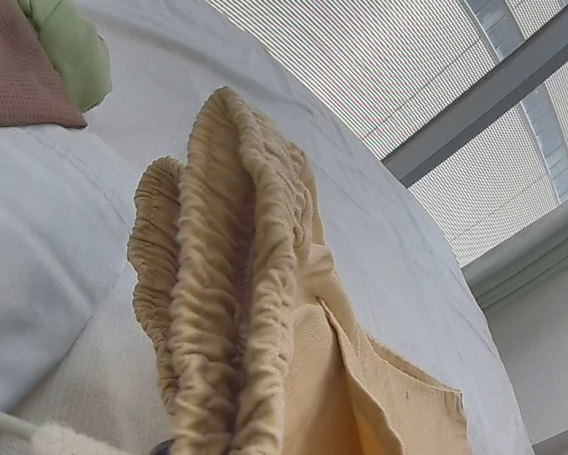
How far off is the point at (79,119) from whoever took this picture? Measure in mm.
Around 169 mm.

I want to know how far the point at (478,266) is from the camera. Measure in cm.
Roughly 174.2 cm from the viewpoint.

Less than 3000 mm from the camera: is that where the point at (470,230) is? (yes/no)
yes

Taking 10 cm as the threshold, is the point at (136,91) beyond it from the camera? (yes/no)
yes

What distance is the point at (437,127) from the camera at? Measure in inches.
It's roughly 55.8 in from the lens.

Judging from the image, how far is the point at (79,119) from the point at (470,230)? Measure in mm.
Looks like 1838 mm.

